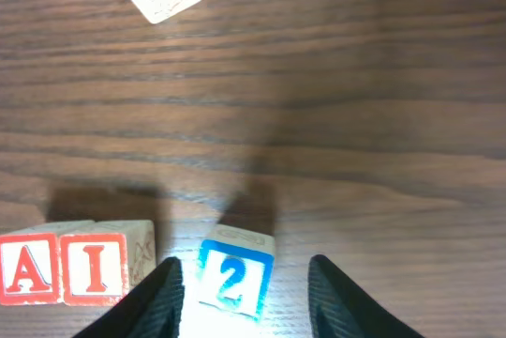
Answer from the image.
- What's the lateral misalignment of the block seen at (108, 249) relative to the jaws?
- left: 55 millimetres
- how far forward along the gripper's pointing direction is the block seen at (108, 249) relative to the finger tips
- roughly 28 millimetres
